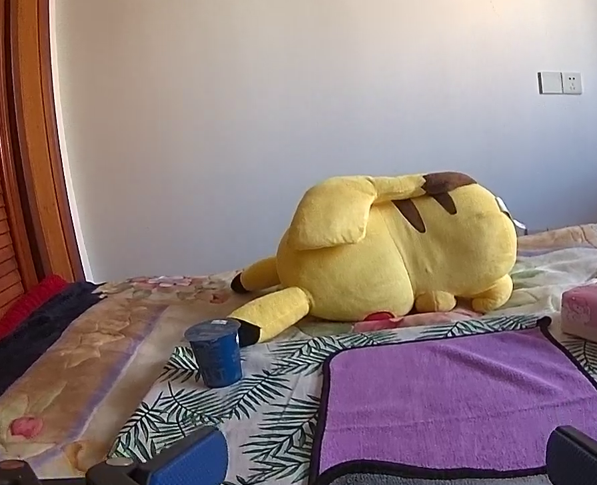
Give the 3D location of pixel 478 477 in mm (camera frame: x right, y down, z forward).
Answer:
(129, 171, 317)

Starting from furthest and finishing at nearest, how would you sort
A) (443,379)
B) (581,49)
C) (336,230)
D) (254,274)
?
(581,49) > (254,274) > (336,230) > (443,379)

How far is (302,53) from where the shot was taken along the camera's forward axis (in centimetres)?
169.4

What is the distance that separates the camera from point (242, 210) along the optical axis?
184.6cm

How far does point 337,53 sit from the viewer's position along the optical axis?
5.509ft

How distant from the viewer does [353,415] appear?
0.45 m

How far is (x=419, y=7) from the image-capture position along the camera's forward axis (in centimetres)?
160.3

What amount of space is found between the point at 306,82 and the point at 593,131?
107.4 centimetres

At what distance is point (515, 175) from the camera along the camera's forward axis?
168.6 centimetres

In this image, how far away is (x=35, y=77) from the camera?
1669mm

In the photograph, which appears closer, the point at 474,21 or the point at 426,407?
the point at 426,407

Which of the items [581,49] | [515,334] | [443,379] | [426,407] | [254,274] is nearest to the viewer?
[426,407]

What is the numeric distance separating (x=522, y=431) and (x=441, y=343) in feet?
0.68

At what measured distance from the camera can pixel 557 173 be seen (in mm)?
1656

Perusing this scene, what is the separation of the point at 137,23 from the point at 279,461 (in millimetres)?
1798

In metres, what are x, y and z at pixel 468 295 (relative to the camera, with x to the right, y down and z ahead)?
(0.269, 0.081, 0.755)

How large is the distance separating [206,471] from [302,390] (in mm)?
427

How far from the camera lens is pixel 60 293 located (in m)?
0.92

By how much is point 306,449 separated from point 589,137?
170.7 centimetres

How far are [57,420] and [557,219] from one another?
1.75 meters

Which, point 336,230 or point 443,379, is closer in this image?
point 443,379

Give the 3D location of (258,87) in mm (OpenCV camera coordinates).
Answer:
(-158, -559, 1738)

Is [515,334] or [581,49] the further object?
[581,49]
